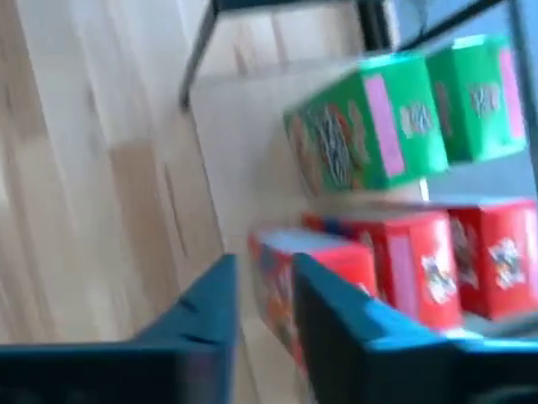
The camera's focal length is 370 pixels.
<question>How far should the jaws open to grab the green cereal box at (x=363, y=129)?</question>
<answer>6.8 centimetres.</answer>
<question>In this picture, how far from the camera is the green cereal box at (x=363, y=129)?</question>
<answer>21.0 centimetres.</answer>
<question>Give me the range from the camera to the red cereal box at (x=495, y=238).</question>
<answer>22.3 centimetres.</answer>
